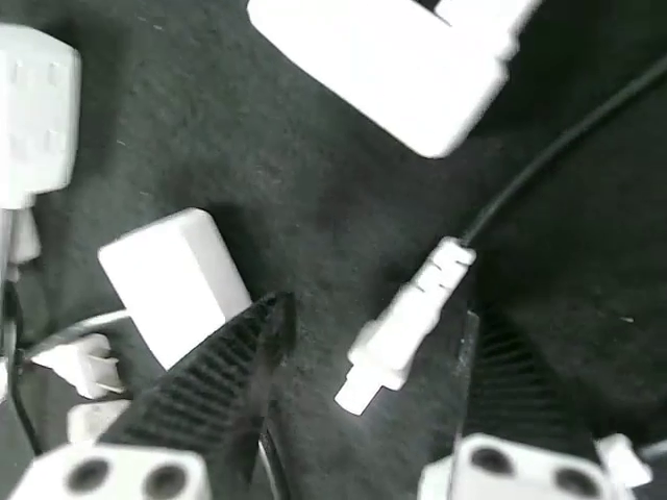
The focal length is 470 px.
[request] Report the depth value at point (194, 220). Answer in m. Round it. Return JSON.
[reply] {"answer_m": 0.14}
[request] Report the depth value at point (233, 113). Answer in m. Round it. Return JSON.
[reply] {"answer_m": 0.14}
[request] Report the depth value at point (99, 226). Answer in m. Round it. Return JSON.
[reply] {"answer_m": 0.18}
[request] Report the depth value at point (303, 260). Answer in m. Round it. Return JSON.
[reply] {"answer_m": 0.14}
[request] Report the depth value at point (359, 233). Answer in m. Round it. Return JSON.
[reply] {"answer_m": 0.13}
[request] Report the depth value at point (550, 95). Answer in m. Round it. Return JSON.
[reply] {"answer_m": 0.10}
